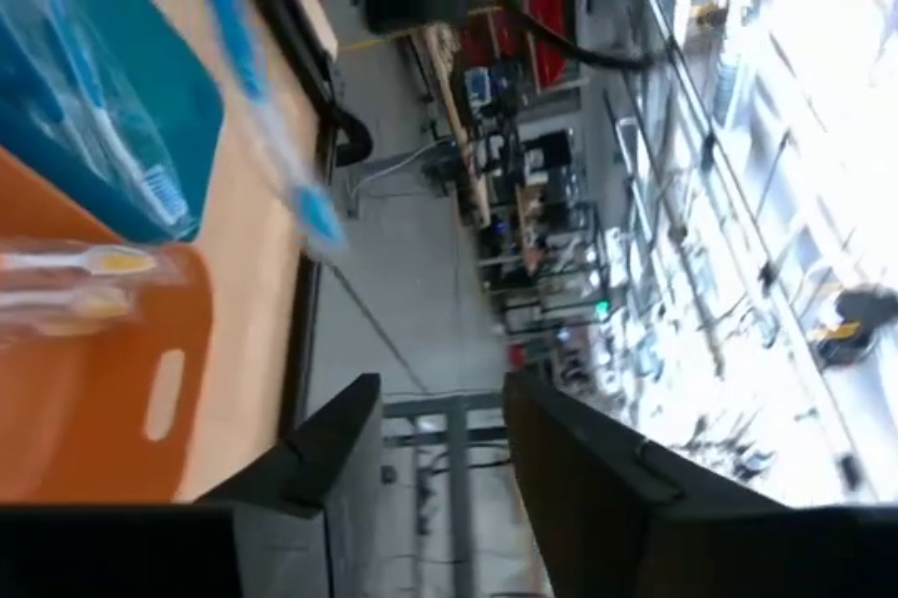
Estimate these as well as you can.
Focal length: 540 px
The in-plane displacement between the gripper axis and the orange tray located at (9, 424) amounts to 18.8 cm to the left and 8.4 cm down.
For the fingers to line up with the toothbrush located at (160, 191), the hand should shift 13.1 cm to the left.
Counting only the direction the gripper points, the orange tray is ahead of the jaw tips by 11.5 cm.
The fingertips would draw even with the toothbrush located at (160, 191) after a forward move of 18.6 cm.
